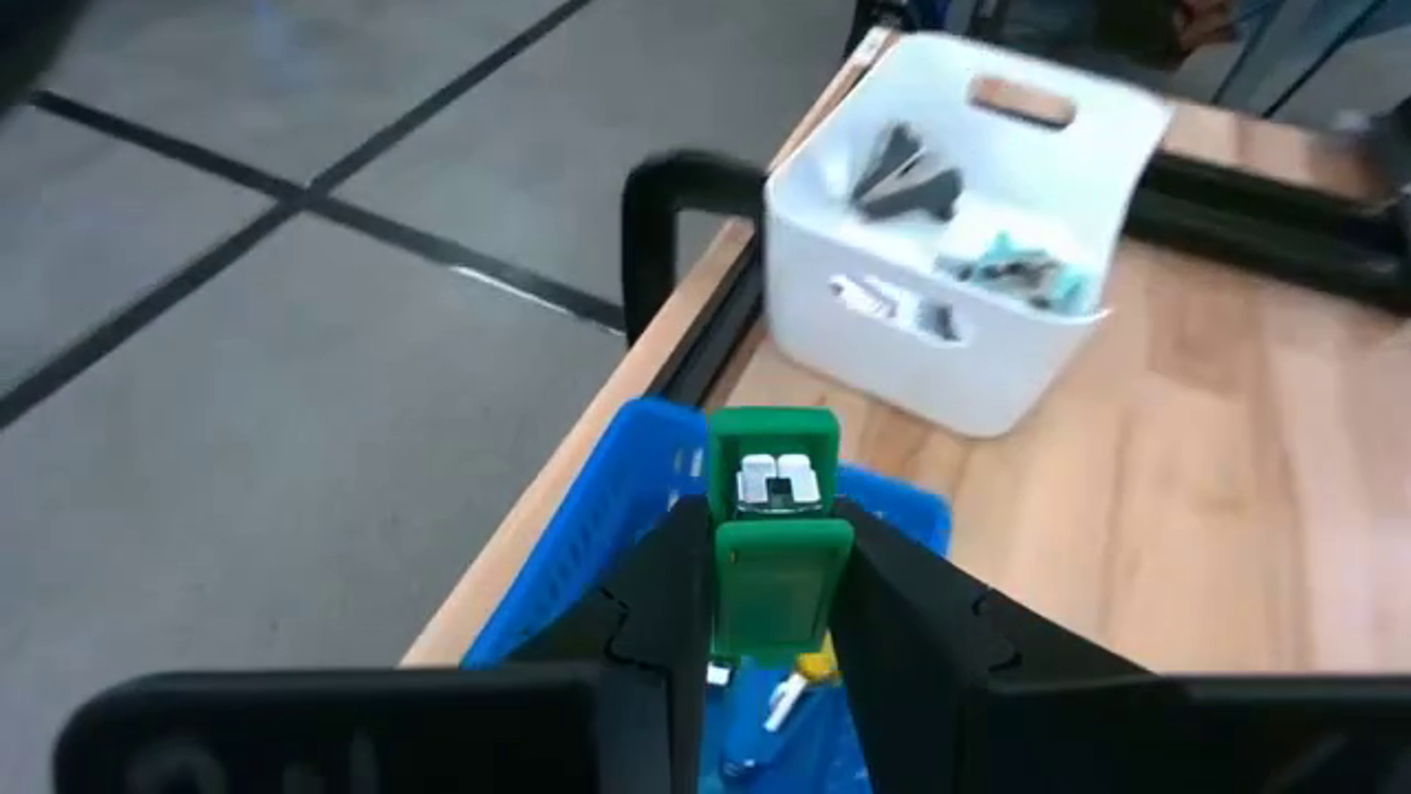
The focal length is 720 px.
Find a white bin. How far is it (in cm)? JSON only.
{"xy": [1050, 177], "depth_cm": 38.2}
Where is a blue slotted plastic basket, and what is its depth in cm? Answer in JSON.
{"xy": [644, 470], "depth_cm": 25.3}
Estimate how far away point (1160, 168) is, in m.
0.42
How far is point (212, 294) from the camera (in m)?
1.51
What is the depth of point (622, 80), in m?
2.14
